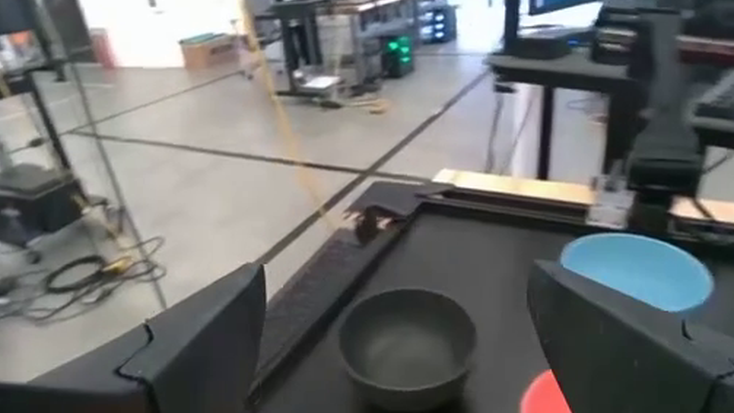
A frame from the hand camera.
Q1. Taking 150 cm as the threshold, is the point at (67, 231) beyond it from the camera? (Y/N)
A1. Y

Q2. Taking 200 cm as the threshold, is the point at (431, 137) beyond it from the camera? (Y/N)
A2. Y

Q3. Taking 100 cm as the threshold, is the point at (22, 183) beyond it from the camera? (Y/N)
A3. Y

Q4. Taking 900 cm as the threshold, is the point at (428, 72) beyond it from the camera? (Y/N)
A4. N

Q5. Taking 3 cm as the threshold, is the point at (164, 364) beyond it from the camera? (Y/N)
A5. Y

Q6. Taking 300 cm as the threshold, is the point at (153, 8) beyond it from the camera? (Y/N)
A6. Y

